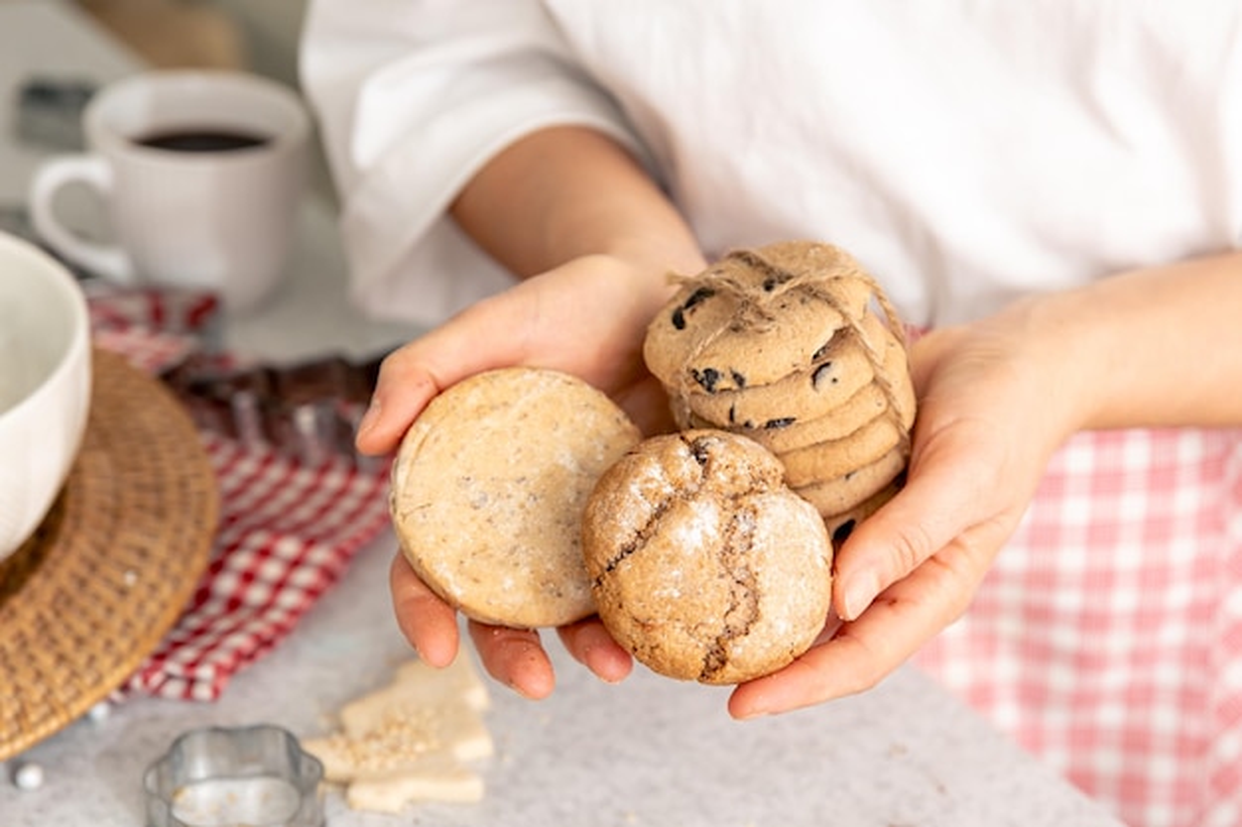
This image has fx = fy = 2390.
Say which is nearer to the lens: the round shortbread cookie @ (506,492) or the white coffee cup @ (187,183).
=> round shortbread cookie
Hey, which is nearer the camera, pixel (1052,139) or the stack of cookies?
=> stack of cookies
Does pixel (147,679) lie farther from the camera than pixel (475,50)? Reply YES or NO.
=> NO
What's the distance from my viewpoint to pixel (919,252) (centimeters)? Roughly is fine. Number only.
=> 84
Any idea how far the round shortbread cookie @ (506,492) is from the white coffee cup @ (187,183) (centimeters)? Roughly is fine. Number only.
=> 32
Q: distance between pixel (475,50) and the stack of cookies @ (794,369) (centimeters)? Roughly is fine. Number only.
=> 25
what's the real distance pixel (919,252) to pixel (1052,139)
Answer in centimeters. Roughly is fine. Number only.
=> 6
